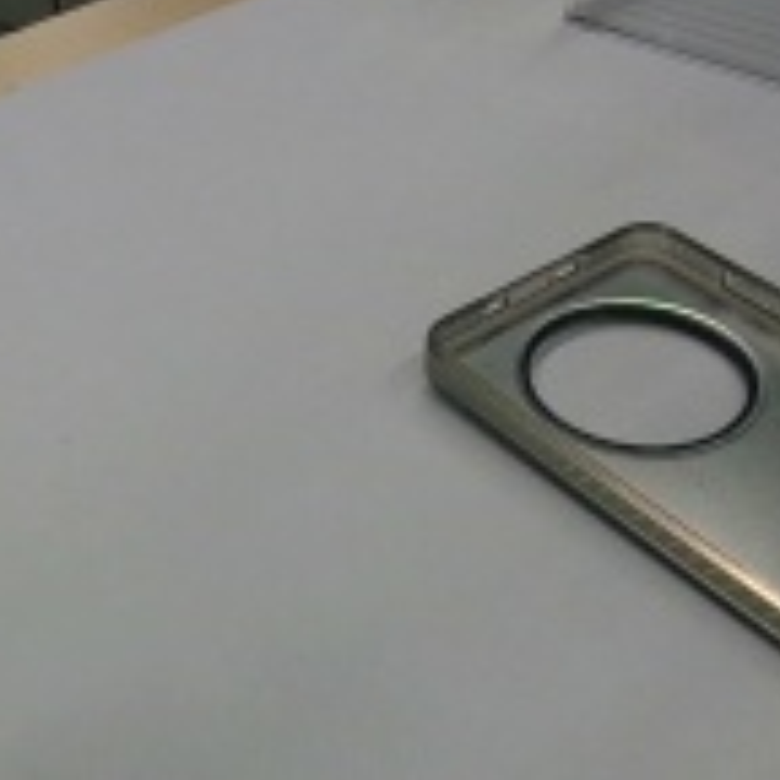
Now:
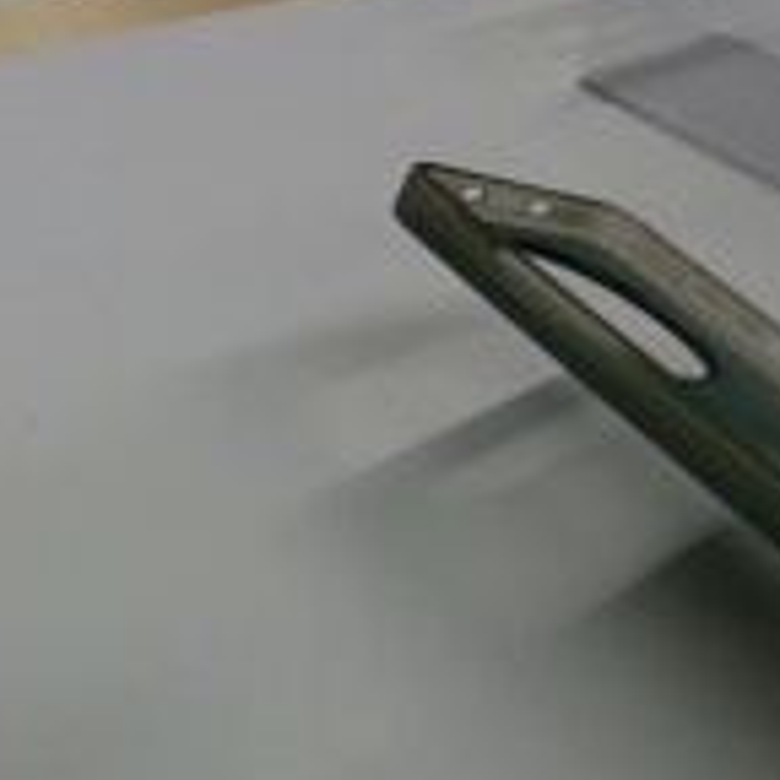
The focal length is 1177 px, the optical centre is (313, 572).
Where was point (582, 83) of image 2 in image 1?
[568, 18]
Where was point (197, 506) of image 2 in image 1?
[237, 492]
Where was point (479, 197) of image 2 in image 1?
moved
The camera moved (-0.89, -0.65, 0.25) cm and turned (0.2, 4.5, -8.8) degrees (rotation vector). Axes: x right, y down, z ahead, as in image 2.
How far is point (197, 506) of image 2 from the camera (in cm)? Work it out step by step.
Same point in image 1: (237, 492)
Lens distortion: small
With the camera's turn undone = (237, 492) rotated by (-0.2, -4.5, 8.8) degrees = (157, 478)
Parallax in x = 157 - 197 = -40 px
Pixels from centre = 157 - 313 = -156 px
Depth = (focal length · move right - pixels from centre · move ahead) / parallax = (1177 · (-0.89) - (-156) · 0.25) / (-40) = (-1047.53 - (-39)) / (-40) = -1008.53 / (-40) = 25.2 cm
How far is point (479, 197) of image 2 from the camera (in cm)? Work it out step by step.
Same point in image 1: it moved, so can't triangulate
Depth ≈ 24.6 cm
